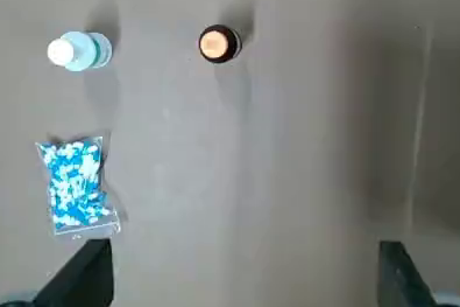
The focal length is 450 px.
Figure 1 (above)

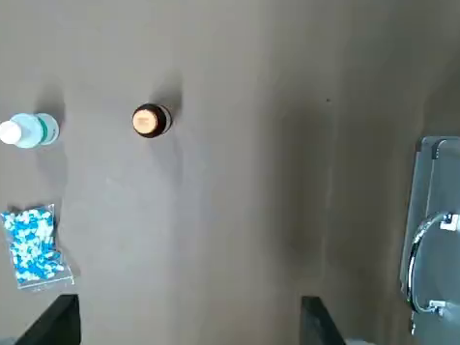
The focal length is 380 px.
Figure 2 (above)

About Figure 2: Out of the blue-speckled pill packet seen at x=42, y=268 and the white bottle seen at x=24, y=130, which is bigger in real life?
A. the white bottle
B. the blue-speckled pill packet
B.
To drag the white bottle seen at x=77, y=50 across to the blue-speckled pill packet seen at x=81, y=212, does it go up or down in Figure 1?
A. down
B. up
A.
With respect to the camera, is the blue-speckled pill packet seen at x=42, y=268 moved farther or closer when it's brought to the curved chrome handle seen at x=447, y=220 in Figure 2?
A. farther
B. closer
B.
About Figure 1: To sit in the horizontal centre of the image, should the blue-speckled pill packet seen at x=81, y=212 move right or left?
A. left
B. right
B.
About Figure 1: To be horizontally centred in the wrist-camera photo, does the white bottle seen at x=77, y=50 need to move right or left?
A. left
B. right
B.
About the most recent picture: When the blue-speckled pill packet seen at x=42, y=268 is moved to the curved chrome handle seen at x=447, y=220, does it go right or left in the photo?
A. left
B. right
B.
